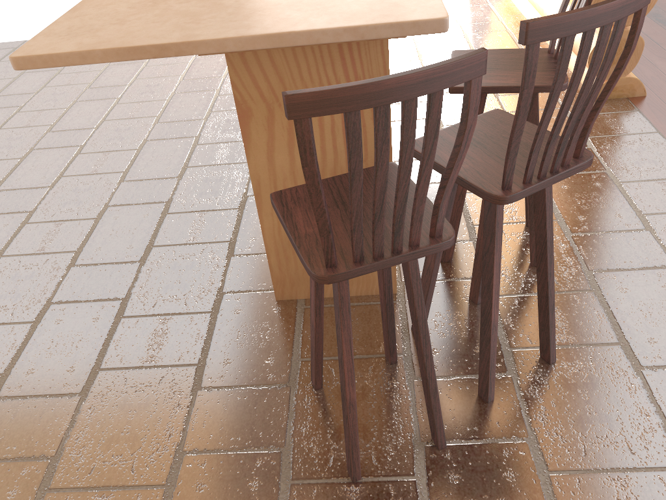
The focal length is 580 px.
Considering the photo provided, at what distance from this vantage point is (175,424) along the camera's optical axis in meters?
2.09

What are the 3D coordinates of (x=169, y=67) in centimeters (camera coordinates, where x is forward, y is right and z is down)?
(514, -146, -163)

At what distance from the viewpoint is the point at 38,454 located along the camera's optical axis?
204 cm

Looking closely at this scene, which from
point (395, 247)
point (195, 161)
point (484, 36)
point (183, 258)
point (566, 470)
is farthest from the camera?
point (484, 36)

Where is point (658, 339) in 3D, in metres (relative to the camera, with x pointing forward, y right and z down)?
(2.19, 1.24, 0.34)

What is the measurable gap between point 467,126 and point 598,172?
90.3 inches

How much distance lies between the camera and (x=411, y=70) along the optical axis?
1053mm

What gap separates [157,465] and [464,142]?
1.50m

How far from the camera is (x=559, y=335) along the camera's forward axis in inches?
88.6

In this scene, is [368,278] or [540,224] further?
[368,278]

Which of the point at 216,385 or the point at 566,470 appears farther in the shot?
the point at 216,385

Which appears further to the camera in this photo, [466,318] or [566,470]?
[466,318]

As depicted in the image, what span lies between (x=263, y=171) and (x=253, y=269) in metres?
0.72

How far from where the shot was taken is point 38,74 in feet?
17.5

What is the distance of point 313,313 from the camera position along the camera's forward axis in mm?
1870

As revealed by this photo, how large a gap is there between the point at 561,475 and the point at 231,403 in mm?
1147

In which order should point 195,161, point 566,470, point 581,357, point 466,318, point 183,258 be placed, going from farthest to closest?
point 195,161 → point 183,258 → point 466,318 → point 581,357 → point 566,470

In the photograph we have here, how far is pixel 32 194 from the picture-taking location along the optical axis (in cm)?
354

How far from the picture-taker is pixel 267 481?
1877mm

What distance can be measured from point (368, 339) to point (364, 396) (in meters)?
0.28

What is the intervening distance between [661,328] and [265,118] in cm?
170

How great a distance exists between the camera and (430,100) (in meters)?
1.10

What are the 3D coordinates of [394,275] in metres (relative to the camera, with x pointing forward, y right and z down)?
(2.46, 0.26, 0.11)
